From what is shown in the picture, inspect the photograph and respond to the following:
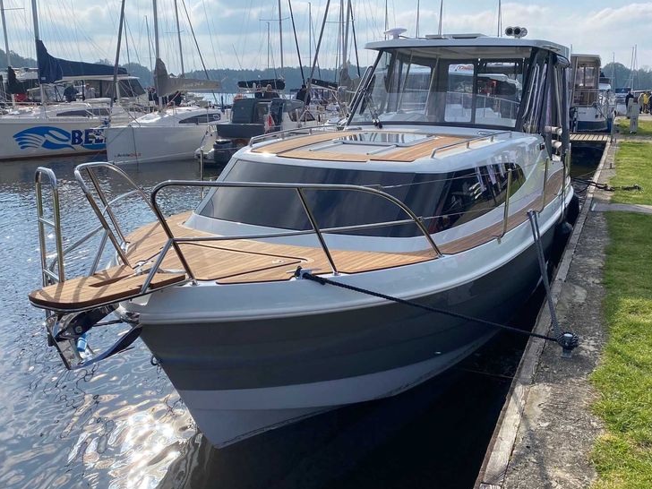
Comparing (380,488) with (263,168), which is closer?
(380,488)

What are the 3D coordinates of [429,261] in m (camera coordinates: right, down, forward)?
(0.81, 0.13, 4.81)

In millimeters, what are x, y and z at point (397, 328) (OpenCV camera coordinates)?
(554, 651, 4756)

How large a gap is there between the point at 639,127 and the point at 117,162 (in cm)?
2234

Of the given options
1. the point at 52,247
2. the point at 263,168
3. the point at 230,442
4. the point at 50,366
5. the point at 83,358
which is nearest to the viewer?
the point at 83,358

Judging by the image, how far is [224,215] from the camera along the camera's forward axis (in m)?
5.73

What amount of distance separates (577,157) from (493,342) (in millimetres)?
16359

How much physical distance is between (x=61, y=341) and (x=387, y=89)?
5478 mm

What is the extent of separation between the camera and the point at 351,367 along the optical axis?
4766 millimetres

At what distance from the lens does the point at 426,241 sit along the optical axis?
516 centimetres

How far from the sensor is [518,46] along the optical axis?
7421 mm

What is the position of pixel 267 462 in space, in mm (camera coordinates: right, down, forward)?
(-497, 1851, 5194)

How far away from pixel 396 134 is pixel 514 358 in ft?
9.29

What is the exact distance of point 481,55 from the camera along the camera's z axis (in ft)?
25.4

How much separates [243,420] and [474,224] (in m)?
2.73

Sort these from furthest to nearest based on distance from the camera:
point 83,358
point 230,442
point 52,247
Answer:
point 52,247
point 230,442
point 83,358

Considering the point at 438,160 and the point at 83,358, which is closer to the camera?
the point at 83,358

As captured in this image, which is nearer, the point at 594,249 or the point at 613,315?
the point at 613,315

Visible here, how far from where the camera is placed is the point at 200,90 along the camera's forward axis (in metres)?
27.0

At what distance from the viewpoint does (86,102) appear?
30688mm

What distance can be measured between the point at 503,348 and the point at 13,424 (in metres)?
5.02

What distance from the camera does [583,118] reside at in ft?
76.5

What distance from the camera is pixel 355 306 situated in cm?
437
